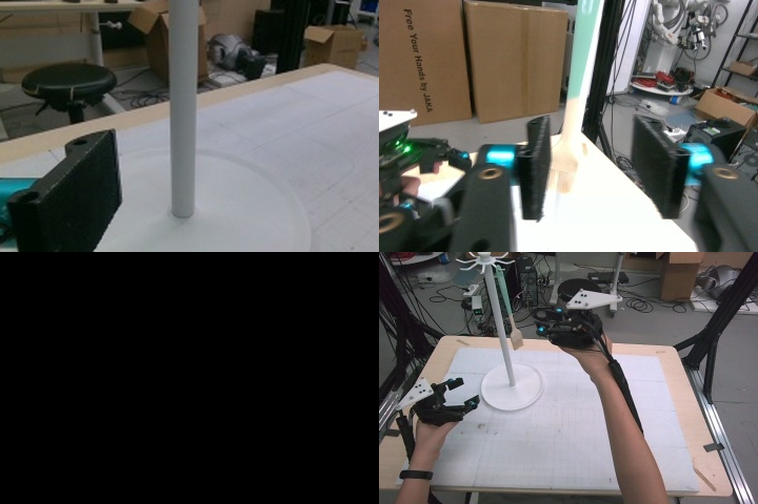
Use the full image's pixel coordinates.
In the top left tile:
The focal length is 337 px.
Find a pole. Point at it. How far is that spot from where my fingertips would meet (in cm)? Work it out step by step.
Where the fingertips would meet: at (249, 153), depth ≈ 11.4 cm
Pole: at (183, 78), depth ≈ 22.1 cm
Ahead = object depth - fingertip depth = 22.1 - 11.4 = 10.7 cm
Right of the fingertips ≈ -3.5 cm
Down from the fingertips ≈ -4.3 cm
Total distance = √(ahead² + right² + down²) = √(10.7² + (-3.5)² + (-4.3)²) = 12.1 cm
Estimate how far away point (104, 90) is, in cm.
119.1
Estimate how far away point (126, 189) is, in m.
0.301
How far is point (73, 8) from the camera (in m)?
1.432
